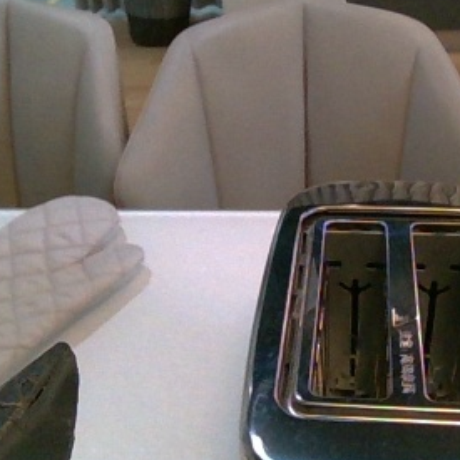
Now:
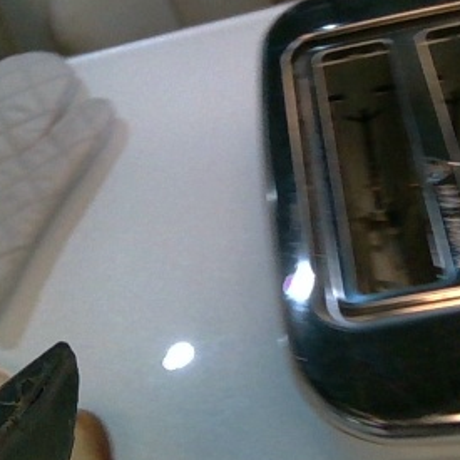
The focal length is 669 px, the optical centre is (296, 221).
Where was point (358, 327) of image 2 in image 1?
[305, 417]
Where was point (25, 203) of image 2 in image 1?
[43, 311]
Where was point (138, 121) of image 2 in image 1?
[161, 272]
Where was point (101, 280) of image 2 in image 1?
[85, 395]
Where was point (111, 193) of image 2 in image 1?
[119, 324]
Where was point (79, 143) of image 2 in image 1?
[106, 274]
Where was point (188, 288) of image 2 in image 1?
[162, 420]
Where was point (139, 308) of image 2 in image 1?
[112, 427]
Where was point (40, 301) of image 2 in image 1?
hidden
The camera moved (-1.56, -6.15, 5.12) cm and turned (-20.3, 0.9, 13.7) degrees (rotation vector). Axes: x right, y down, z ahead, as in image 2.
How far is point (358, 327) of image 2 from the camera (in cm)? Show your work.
Same point in image 1: (305, 417)
Lens distortion: small
Without the rotation = (305, 417) rotated by (20.3, -0.9, -13.7) degrees = (311, 171)
Parallax in y = 171 - 327 = -156 px
Pixels from centre = 171 - 221 = -50 px
Depth = (focal length * move down - pixels from centre * move ahead) / parallax = (669 * (-6.15) - (-50) * 5.12) / (-156) = (-4114.35 - (-256)) / (-156) = -3858.35 / (-156) = 24.7 cm
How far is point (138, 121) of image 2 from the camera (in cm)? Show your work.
Same point in image 1: (161, 272)
Lens distortion: small
Without the rotation = (161, 272) rotated by (20.3, -0.9, -13.7) degrees = (133, 66)
Parallax in y = 66 - 121 = -55 px
Pixels from centre = 66 - 221 = -155 px
Depth = (focal length * move down - pixels from centre * move ahead) / parallax = (669 * (-6.15) - (-155) * 5.12) / (-55) = (-4114.35 - (-793.6)) / (-55) = -3320.75 / (-55) = 60.4 cm
